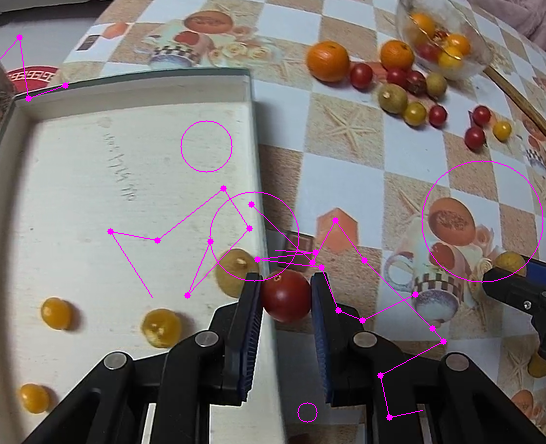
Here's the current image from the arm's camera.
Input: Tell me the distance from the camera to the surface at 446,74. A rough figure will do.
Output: 0.25 metres
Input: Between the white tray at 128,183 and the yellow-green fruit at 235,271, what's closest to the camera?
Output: the yellow-green fruit
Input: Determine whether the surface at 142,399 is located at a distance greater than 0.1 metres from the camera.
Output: no
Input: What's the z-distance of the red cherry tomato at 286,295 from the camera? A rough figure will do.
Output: 0.11 metres
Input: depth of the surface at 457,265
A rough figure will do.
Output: 0.21 metres
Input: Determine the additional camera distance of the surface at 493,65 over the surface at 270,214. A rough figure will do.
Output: 0.10 metres
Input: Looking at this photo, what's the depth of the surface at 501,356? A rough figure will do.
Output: 0.19 metres
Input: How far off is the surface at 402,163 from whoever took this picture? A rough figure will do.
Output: 0.23 metres
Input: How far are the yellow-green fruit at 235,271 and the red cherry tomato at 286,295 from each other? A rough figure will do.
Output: 0.06 metres
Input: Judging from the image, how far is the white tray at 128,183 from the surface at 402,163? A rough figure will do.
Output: 0.21 metres
